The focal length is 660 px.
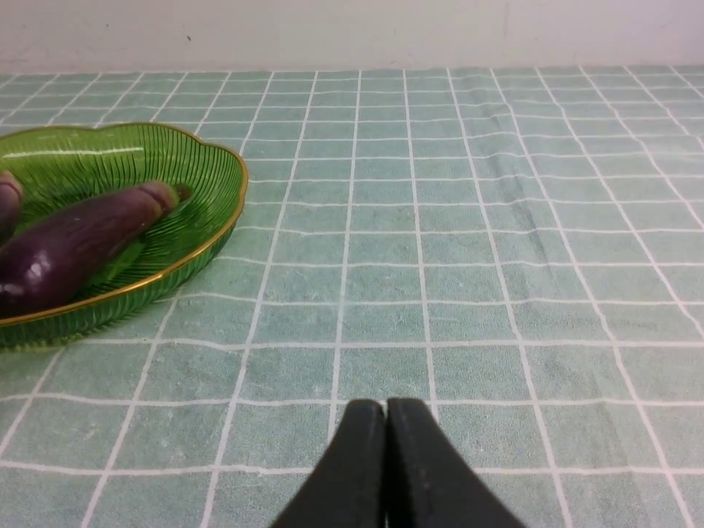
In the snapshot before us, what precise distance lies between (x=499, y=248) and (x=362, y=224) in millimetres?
96

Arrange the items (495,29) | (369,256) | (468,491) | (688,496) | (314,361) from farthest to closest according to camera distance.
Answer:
(495,29) > (369,256) > (314,361) > (688,496) > (468,491)

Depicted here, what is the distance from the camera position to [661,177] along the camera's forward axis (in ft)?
1.672

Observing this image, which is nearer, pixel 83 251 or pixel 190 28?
pixel 83 251

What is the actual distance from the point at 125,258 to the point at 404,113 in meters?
0.316

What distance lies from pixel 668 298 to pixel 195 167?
0.332m

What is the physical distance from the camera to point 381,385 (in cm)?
32.7

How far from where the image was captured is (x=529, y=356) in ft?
1.121

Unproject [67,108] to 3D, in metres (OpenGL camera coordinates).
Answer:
(-0.278, 0.152, -0.660)

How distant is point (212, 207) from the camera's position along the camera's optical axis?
47.1 centimetres

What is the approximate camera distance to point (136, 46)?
0.745 meters

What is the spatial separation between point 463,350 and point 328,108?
14.66 inches

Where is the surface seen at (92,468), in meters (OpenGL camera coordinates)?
(-0.112, -0.089, -0.290)

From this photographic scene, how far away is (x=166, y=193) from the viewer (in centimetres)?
45.5

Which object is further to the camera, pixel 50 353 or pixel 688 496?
pixel 50 353

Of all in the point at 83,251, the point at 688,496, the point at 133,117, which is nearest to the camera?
the point at 688,496

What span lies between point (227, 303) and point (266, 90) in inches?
14.64

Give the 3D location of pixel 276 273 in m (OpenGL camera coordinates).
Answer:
(-0.047, -0.006, -0.413)

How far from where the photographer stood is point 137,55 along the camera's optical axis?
29.55 inches

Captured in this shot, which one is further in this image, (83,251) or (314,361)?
(83,251)

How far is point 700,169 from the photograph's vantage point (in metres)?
0.518

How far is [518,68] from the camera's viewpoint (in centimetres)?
73.8

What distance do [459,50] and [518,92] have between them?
10.0 cm
